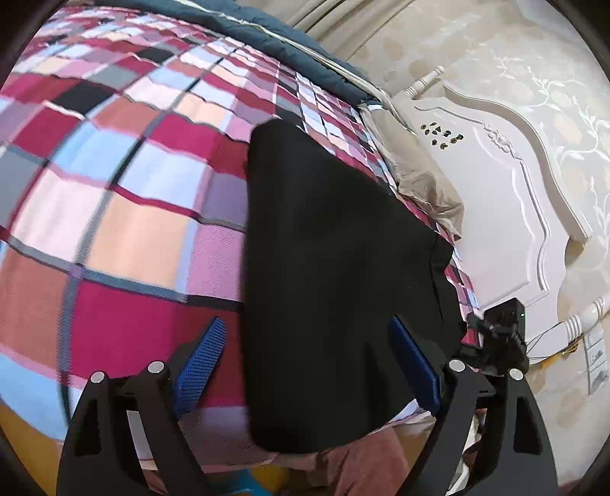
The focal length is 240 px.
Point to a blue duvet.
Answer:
(264,39)

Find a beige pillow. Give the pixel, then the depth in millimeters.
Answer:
[419, 179], 539 millimeters

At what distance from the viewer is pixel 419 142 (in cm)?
79.5

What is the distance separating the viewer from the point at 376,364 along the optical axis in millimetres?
161

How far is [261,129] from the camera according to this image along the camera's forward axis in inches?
8.13

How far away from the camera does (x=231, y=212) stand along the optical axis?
0.17m

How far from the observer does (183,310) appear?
11.9 centimetres

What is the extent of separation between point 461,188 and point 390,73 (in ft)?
3.32

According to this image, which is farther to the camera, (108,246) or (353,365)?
(353,365)

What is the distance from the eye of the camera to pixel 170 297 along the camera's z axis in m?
0.12

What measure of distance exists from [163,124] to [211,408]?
9.10 inches

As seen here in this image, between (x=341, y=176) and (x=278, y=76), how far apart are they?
1.542 ft

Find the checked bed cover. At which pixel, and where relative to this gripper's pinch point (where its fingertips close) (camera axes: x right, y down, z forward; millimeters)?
(134, 210), offset (-111, -64, -10)

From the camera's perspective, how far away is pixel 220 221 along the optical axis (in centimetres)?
16.5

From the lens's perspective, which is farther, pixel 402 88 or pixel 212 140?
pixel 402 88

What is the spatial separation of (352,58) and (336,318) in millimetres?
1693

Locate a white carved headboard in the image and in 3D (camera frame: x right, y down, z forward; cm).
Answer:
[496, 210], at (68.7, -16.3, 62.1)

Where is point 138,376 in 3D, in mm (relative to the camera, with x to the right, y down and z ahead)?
(-60, 44, 60)

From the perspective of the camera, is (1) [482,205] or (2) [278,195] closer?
(2) [278,195]

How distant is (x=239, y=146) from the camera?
22.3 centimetres

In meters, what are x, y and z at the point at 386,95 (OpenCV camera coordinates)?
(0.352, -0.692, 0.794)
